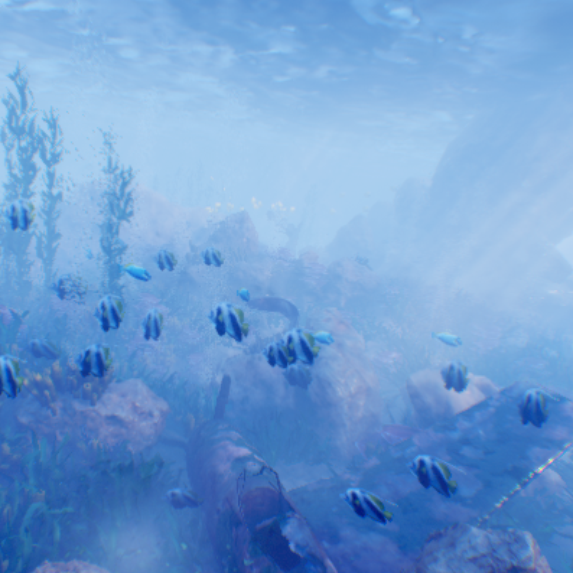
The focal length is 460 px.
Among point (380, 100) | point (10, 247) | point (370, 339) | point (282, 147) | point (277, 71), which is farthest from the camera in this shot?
point (282, 147)

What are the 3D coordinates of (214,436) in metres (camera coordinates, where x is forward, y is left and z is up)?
(8.90, 1.45, -2.94)

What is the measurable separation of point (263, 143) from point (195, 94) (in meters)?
29.6

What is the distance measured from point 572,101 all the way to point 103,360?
26.7 m

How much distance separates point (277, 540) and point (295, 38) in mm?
20791

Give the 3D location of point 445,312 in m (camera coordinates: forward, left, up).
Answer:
(22.78, -7.26, -1.23)

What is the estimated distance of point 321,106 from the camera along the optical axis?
35.1 metres

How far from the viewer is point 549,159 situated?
26.6 meters

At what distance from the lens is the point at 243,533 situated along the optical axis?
603cm

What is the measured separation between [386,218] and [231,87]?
18.2 m

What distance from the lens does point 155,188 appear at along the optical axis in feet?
153

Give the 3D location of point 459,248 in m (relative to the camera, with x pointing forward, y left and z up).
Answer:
(31.76, -11.00, 2.43)

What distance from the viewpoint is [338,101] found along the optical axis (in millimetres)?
33064

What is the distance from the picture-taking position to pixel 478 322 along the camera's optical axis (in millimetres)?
22185

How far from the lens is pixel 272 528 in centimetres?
549

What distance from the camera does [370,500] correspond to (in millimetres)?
5196

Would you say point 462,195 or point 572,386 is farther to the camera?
point 462,195

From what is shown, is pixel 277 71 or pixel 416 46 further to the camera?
pixel 277 71

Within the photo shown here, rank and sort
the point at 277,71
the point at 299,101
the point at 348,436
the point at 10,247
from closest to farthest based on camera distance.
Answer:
the point at 348,436 < the point at 10,247 < the point at 277,71 < the point at 299,101

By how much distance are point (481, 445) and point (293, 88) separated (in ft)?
88.1

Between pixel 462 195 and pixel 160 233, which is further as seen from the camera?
pixel 462 195

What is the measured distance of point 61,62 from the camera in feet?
97.1

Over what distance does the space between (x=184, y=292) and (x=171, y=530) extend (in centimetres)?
1348
